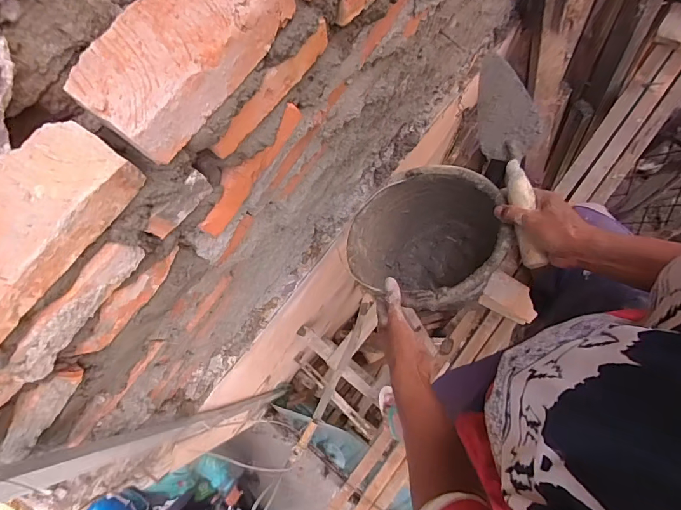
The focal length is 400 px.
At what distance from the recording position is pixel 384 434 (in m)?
1.374

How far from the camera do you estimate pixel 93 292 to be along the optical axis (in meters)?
0.345

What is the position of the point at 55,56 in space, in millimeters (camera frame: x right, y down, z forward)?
(-231, -161, 322)

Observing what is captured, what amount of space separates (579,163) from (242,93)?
1.167 meters

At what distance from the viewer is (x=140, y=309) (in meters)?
0.426

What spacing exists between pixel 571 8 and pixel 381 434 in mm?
1312

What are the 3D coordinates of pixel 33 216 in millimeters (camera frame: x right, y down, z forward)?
(-217, -27, 281)

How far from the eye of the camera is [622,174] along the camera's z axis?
3.725ft

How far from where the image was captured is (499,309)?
118.4 cm

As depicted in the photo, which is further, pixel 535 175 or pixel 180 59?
pixel 535 175

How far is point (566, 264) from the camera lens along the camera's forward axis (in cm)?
51.2

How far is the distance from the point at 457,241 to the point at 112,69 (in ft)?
1.993

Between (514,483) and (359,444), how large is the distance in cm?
150.1

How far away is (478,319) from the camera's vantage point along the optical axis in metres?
1.250

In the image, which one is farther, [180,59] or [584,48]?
[584,48]

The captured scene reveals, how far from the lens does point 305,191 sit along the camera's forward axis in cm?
60.6

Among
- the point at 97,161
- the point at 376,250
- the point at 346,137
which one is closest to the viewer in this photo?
the point at 97,161

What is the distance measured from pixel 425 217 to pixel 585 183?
2.340 feet

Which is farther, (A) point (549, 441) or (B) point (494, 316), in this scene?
(B) point (494, 316)

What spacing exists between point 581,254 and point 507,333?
0.826m

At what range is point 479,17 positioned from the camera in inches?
31.53

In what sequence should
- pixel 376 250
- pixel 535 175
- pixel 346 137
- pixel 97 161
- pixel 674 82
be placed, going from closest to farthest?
pixel 97 161
pixel 346 137
pixel 376 250
pixel 674 82
pixel 535 175

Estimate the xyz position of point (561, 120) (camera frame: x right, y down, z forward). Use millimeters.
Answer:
(704, -430, 1268)
